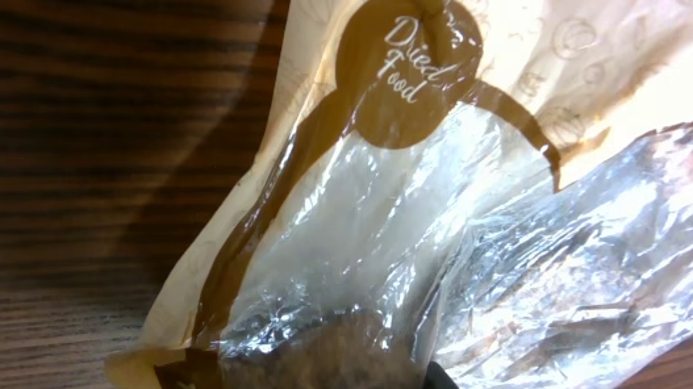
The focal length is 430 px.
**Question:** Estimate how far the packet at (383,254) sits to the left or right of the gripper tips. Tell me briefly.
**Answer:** 17 mm right or so.

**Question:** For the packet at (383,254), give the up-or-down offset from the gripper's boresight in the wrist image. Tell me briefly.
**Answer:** 32 mm up.

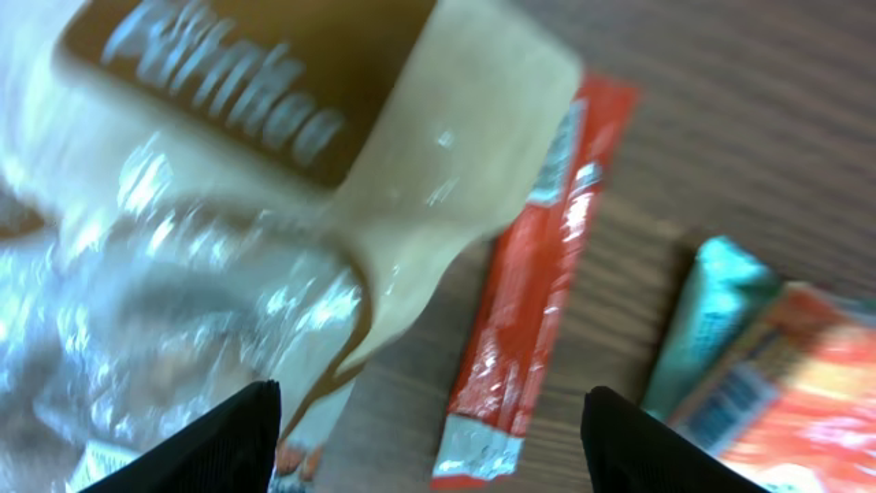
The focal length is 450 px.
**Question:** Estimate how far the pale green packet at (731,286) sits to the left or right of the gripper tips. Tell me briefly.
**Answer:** 98 mm right or so.

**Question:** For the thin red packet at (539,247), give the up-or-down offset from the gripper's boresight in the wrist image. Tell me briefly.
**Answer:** 10 mm up.

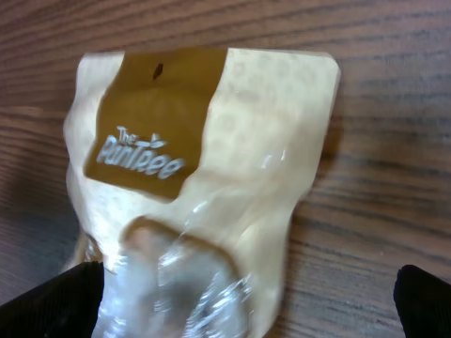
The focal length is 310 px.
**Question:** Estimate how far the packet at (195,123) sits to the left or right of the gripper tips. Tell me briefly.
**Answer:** 23 mm left or so.

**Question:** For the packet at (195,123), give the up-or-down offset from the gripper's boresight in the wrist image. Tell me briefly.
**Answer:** 36 mm up.

